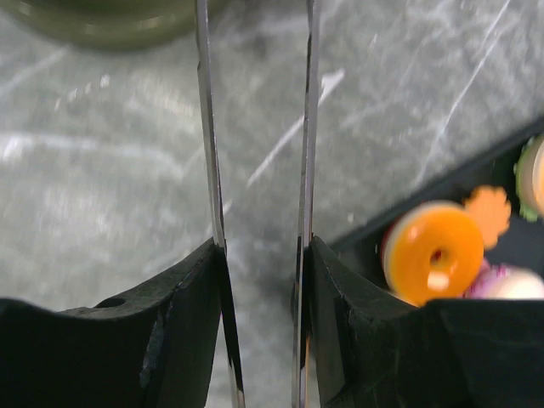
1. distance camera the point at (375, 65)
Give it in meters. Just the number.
0.223
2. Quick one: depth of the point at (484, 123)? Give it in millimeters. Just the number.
245
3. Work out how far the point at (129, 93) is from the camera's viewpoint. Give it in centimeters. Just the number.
19.4
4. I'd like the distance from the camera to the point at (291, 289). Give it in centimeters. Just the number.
22.7
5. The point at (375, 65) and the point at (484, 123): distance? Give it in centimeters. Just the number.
9.6
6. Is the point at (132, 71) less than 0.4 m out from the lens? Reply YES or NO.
YES.
